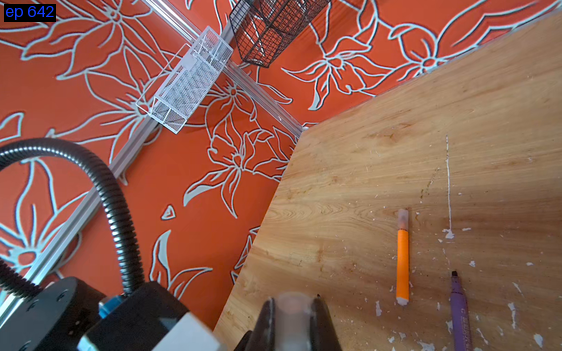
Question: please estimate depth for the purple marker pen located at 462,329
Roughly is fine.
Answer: The depth is 24 centimeters.

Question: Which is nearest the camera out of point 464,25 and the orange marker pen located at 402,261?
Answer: The orange marker pen located at 402,261 is the nearer one.

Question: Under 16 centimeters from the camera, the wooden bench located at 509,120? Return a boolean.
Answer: false

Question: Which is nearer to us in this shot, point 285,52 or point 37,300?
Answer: Point 37,300, by the look of it.

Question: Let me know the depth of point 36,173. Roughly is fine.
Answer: 56 centimeters from the camera.

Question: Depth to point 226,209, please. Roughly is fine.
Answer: It's about 77 centimeters away.

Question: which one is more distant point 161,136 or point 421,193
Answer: Point 161,136, I'd say.

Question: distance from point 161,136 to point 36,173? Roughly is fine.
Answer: That's roughly 27 centimeters.

